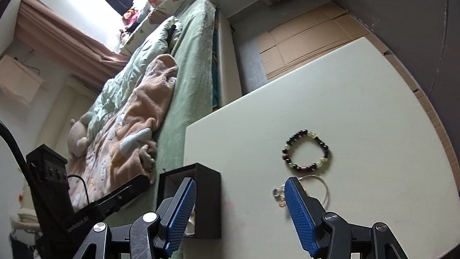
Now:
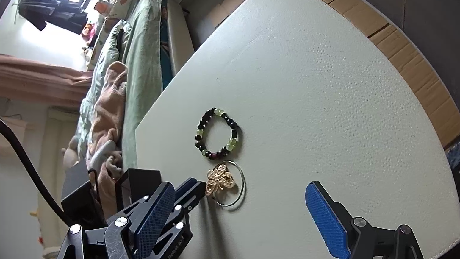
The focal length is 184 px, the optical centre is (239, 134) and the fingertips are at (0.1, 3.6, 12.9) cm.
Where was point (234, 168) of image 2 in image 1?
[318, 182]
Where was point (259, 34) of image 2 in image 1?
[351, 83]
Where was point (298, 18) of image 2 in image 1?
[383, 81]
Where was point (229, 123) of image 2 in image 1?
[322, 146]
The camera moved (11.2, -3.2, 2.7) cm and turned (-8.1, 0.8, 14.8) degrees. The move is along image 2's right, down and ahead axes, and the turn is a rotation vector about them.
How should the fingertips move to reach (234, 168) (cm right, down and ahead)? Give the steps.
Same point in image 1: (318, 182)
Lens distortion: too large to triangulate
Depth ≈ 18.8 cm
Right of the camera ≈ -0.4 cm
Down from the camera ≈ 3.6 cm
Offset = (right, down, depth) - fingertips = (-0.4, 3.6, 18.8) - (0.1, 3.6, 12.9) = (-0.5, 0.0, 5.9) cm
Between the fingers? no
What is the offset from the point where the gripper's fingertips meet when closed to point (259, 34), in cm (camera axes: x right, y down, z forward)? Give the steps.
Same point in image 1: (351, 83)
Lens distortion: too large to triangulate
Depth ≈ 19.0 cm
Right of the camera ≈ 2.4 cm
Down from the camera ≈ -11.6 cm
Offset = (right, down, depth) - fingertips = (2.4, -11.6, 19.0) - (0.1, 3.6, 12.9) = (2.3, -15.2, 6.1) cm
Between the fingers? no
